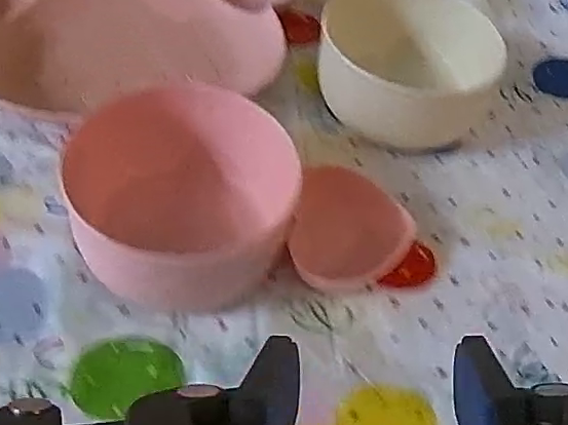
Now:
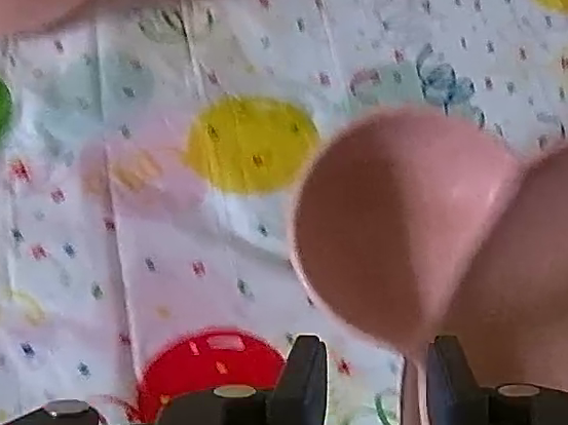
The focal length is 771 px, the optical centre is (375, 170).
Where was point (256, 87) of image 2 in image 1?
[387, 377]
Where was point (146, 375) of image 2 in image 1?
out of view
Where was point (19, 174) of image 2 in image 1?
out of view
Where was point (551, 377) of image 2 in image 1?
out of view
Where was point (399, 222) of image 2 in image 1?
out of view
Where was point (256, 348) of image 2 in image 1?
out of view
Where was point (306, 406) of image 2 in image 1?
on the gripper
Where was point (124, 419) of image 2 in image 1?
out of view
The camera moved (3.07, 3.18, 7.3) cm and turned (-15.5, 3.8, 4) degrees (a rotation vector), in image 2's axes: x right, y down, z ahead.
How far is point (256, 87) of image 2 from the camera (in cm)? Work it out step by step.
In image 1: (387, 377)
Lens distortion: small
Corrected for the turn = (387, 377) rotated by (15.5, -3.8, -4) degrees = (343, 164)
Parallax in x = 343 - 256 = 87 px
Pixels from centre = 343 - 375 = -32 px
Depth = (focal length * move right - pixels from centre * move ahead) / parallax = (771 * 3.07 - (-32) * 7.3) / 87 = (2366.97 - (-233.6)) / 87 = 2600.57 / 87 = 29.9 cm
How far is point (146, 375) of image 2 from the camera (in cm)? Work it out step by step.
In image 1: out of view, so can't triangulate
Estimated depth ≈ 23.0 cm
